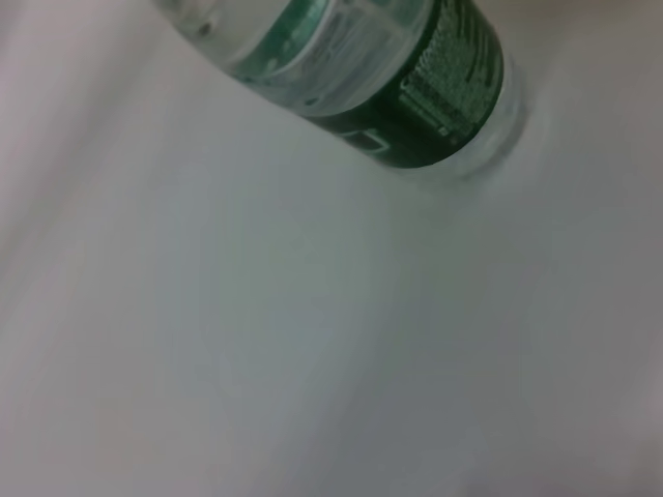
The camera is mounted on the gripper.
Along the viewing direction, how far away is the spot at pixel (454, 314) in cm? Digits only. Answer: 22.1
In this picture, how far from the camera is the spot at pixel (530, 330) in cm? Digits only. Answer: 20.6
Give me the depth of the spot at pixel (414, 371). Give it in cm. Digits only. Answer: 22.6
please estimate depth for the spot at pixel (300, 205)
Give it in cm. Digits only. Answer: 26.6
